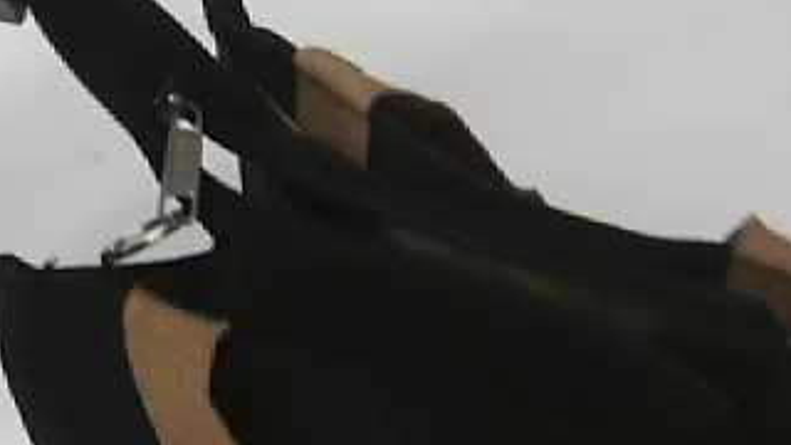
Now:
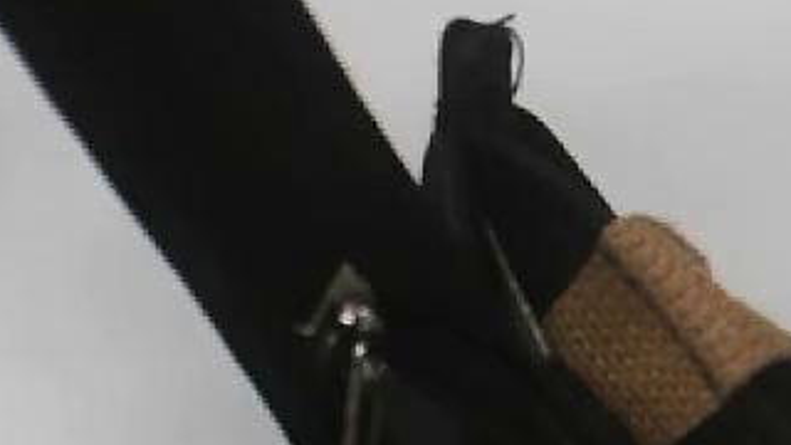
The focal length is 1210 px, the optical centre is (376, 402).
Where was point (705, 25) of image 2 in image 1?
[426, 23]
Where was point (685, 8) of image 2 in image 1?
[410, 16]
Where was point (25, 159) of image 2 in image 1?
out of view
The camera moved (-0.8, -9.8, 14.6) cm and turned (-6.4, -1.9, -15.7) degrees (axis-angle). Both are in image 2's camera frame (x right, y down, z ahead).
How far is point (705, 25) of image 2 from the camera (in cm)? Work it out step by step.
Same point in image 1: (426, 23)
Lens distortion: small
With the camera's turn undone = (426, 23) rotated by (6.4, 1.9, 15.7) degrees = (593, -96)
Disparity in y = -96 - 25 = -121 px
Pixels from centre = -96 - 402 = -498 px
Depth = (focal length · move down - pixels from centre · move ahead) / disparity = (1210 · (-9.8) - (-498) · 14.6) / (-121) = (-11858 - (-7270.8)) / (-121) = -4587.2 / (-121) = 37.9 cm
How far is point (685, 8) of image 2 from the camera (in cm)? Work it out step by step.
Same point in image 1: (410, 16)
Lens distortion: small
With the camera's turn undone = (410, 16) rotated by (6.4, 1.9, 15.7) degrees = (579, -108)
Disparity in y = -108 - 8 = -116 px
Pixels from centre = -108 - 402 = -510 px
Depth = (focal length · move down - pixels from centre · move ahead) / disparity = (1210 · (-9.8) - (-510) · 14.6) / (-116) = (-11858 - (-7446)) / (-116) = -4412 / (-116) = 38.0 cm
